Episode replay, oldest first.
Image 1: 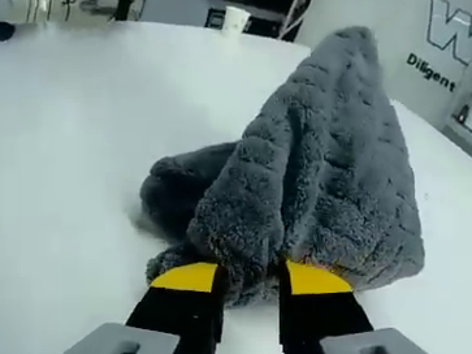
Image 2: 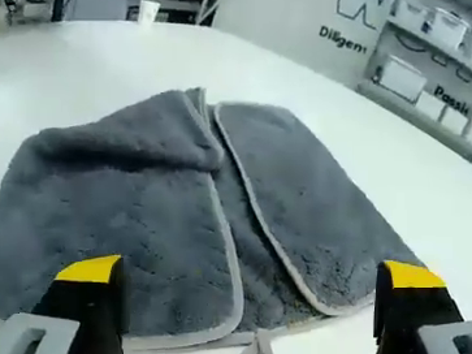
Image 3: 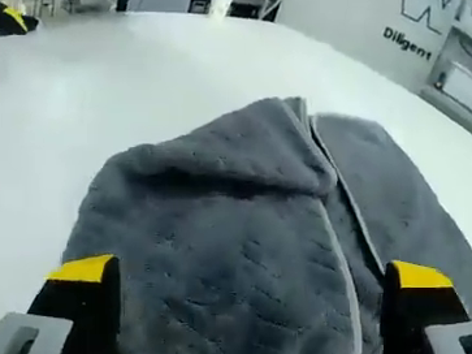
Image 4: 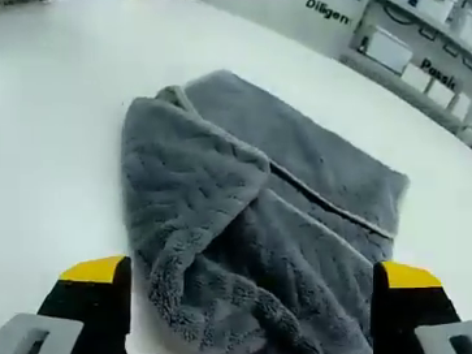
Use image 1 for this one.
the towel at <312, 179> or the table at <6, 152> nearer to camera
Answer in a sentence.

Pretty sure it's the towel.

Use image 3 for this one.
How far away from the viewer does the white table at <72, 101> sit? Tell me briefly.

Around 267 mm.

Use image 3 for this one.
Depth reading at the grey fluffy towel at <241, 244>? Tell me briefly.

Approximately 177 mm.

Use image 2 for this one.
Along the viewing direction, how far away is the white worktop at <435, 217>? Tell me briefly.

Depth: 367 mm.

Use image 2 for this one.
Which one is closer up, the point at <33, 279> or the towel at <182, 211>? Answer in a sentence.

That's the point at <33, 279>.

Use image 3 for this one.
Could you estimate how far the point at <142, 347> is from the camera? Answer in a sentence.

I'd say 109 mm.

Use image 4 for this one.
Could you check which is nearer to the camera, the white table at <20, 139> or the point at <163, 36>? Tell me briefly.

Closer: the white table at <20, 139>

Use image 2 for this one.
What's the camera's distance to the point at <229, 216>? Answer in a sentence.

The depth is 231 mm.

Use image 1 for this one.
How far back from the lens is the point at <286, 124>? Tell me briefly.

Around 125 mm.

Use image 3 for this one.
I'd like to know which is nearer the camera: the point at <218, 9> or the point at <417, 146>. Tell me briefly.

Going with the point at <417, 146>.

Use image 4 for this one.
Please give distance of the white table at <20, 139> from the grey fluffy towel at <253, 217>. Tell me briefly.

234 mm

